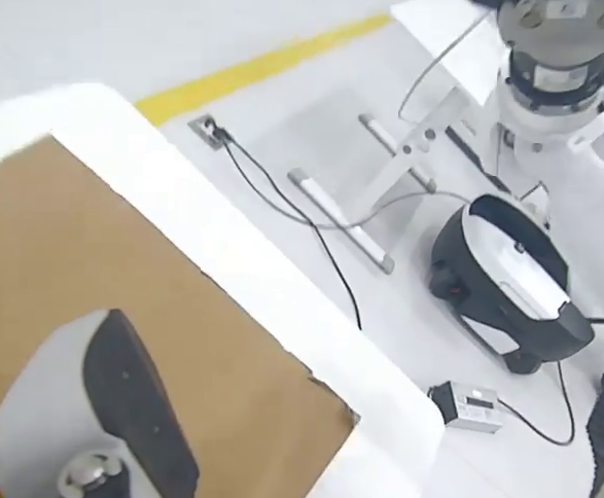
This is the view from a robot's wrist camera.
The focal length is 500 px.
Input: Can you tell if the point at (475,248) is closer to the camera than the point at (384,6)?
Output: yes
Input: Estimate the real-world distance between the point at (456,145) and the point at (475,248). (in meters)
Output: 1.31 metres
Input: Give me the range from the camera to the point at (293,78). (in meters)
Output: 2.21 metres
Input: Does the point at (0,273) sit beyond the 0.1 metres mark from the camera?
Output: yes
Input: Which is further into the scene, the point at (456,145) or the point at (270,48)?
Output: the point at (456,145)
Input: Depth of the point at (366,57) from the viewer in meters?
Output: 2.77 metres
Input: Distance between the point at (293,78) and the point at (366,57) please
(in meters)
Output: 0.74 metres
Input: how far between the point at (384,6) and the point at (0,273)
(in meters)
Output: 3.59 metres
